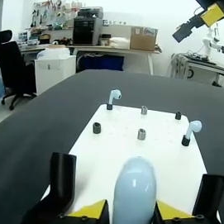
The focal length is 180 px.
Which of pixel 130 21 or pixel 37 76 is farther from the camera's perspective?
pixel 130 21

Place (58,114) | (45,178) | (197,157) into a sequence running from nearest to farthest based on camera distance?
(45,178) → (197,157) → (58,114)

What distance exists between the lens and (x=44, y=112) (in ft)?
1.03

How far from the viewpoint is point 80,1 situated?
274.3 cm

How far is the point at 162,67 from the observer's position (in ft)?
9.49

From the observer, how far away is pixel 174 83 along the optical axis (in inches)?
22.12

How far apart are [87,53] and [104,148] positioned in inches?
109.39

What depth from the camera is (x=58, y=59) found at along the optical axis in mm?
2016

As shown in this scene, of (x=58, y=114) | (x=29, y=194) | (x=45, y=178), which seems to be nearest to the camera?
(x=29, y=194)

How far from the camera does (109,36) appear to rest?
104.49 inches

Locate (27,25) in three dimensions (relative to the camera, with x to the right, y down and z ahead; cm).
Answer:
(-182.2, -186.6, 308.6)

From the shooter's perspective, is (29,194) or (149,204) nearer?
(149,204)

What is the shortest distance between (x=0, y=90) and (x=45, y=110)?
9.552 ft

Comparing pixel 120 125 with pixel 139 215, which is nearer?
pixel 139 215

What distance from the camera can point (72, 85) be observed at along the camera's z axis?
0.47 metres

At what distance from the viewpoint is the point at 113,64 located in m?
2.73

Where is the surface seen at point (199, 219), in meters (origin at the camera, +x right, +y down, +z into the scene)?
(0.045, 0.056, 0.070)

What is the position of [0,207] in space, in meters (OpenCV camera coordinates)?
(-0.111, 0.085, 0.123)

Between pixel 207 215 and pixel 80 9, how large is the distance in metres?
3.05

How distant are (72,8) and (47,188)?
342.1 centimetres

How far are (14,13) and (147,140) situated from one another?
3.93 metres

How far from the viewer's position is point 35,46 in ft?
9.08

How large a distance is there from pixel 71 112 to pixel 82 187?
0.18 m
